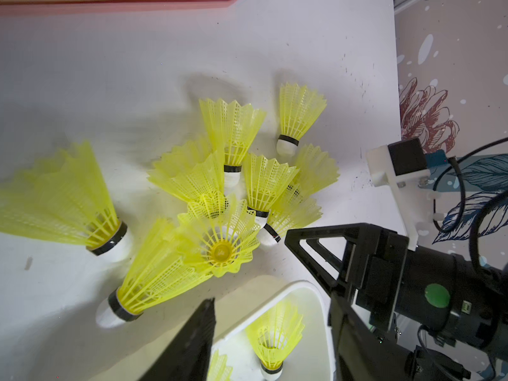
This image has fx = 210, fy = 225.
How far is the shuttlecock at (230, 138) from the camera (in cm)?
19.7
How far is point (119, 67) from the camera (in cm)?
16.9
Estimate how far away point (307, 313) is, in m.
0.239
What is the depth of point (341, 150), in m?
0.377
